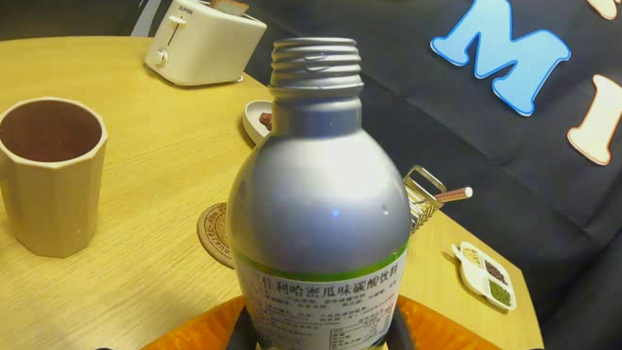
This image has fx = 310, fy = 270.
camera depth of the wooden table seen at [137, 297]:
19.9 cm
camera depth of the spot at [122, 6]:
73.8 cm
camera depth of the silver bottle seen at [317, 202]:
7.9 cm
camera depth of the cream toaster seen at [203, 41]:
47.4 cm
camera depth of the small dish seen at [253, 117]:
51.4 cm
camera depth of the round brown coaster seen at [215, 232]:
28.6 cm
